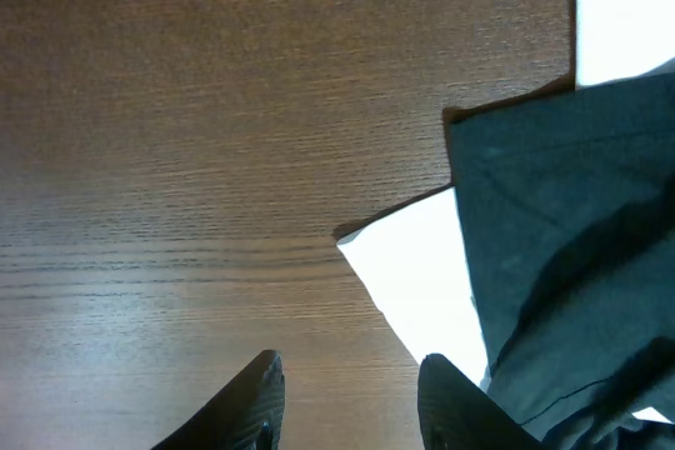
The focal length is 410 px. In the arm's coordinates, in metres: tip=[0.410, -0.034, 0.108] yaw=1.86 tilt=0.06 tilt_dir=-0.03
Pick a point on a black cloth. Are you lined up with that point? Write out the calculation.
Black cloth: pixel (601, 170)
Spot straight below the gripper: (356, 183)
Gap right in the picture: about 0.111 m
Gap up in the picture: about 0.012 m
Picture right, in the arm's axes = (cos(yaw), sin(yaw)) = (cos(1.86), sin(1.86)) = (-0.285, 0.958)
Picture up, in the arm's axes = (-sin(yaw), cos(yaw)) = (-0.958, -0.285)
Move = gap right * picture right + gap up * picture up = 0.111 * (-0.285, 0.958) + 0.012 * (-0.958, -0.285) = (-0.043, 0.103) m
New position = tip + move = (0.410, -0.034) + (-0.043, 0.103) = (0.367, 0.069) m
Distance to move = sqrt((-0.043)^2 + 0.103^2) = 0.112 m
Lined up (within 0.02 m)? 0.112 >= 0.02, so no
